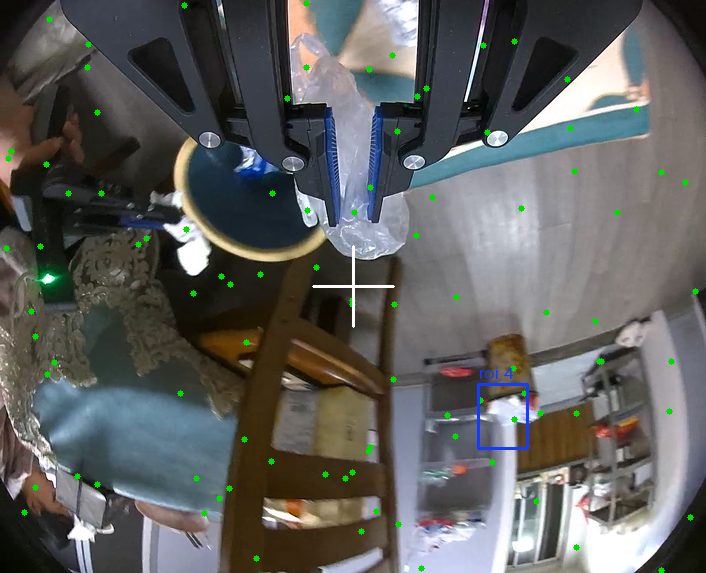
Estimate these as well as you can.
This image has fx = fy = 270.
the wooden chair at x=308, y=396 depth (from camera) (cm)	49.0
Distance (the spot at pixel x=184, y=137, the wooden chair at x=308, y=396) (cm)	68.3
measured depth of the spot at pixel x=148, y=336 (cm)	36.1
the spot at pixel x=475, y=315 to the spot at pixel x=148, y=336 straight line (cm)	103.9
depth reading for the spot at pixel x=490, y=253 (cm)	72.9
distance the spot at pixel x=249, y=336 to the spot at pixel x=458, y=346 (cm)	107.3
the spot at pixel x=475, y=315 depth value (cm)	98.3
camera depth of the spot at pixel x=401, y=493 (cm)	111.1
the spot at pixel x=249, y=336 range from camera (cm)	38.5
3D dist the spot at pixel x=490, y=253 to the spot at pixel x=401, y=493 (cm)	128.2
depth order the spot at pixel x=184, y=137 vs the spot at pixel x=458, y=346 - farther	spot at pixel x=458, y=346
